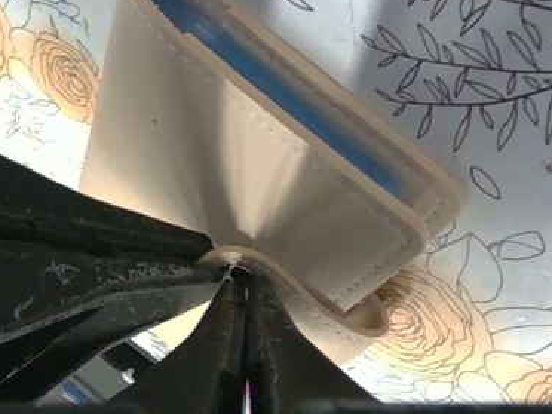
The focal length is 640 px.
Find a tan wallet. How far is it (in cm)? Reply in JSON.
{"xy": [266, 166], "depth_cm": 12.3}
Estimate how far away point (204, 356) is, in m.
0.10
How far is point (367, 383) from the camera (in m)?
0.17
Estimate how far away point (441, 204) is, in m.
0.12
